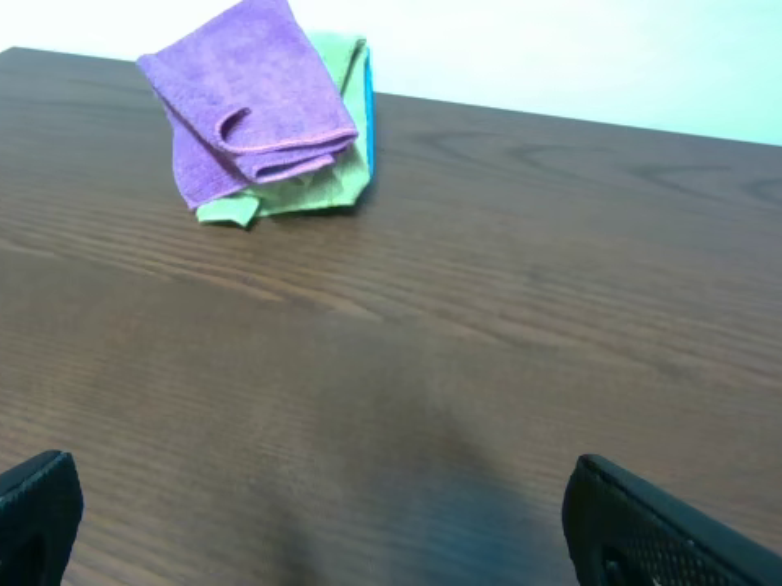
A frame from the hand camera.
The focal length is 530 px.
(1) How far does the TCP still need to travel forward to reach the level of the purple cloth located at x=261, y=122? Measure in inches.
Solution: That'd be 11.0 in.
(2) Tell me the horizontal and vertical moves to align the end effector with the purple cloth. Measure in inches.
Solution: 1.4 in left and 0.9 in up should do it.
